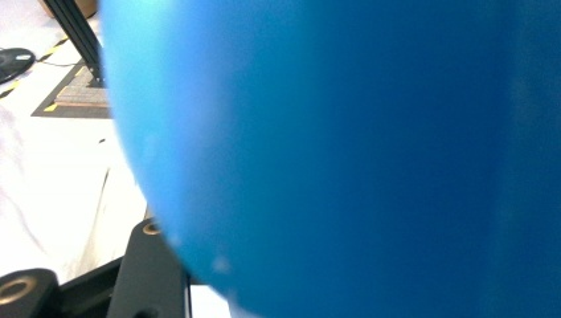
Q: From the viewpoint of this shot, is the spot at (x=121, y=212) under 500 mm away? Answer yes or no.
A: yes
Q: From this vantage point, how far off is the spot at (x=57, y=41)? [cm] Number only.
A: 182.3
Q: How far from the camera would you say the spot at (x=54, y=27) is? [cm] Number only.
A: 195.5
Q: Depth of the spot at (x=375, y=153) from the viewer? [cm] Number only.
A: 4.3
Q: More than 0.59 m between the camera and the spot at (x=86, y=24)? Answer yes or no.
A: yes
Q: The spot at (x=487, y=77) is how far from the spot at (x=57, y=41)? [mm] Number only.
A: 2413
